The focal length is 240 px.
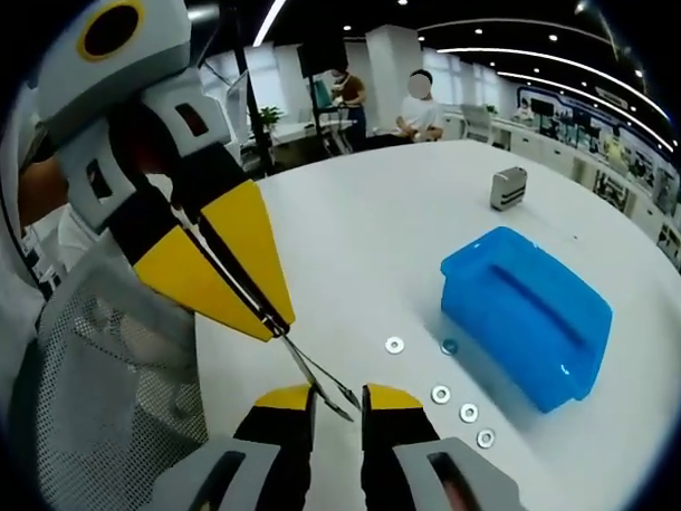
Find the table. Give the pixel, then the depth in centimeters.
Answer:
(379, 242), 31.2 centimeters

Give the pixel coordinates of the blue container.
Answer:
(529, 309)

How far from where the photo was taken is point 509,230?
0.697 feet

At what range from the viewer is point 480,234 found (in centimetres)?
30.1

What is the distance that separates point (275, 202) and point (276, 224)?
0.106 m

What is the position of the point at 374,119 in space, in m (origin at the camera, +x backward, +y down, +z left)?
(-4.064, -2.679, -0.671)

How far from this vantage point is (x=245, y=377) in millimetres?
176

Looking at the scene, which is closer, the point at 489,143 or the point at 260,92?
the point at 489,143

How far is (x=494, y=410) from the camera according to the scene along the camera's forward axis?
0.123m

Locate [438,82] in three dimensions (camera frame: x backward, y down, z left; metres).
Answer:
(-3.898, -3.943, -2.187)

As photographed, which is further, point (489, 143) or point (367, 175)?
point (489, 143)

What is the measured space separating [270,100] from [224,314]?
4.648m

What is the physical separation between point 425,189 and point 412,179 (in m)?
0.065

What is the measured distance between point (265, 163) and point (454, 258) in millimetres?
816

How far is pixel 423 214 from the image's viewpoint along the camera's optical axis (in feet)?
1.177

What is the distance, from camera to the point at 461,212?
35.7 cm

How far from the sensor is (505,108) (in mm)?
3873

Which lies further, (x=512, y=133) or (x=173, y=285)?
(x=512, y=133)

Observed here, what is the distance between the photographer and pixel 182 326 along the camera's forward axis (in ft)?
0.759
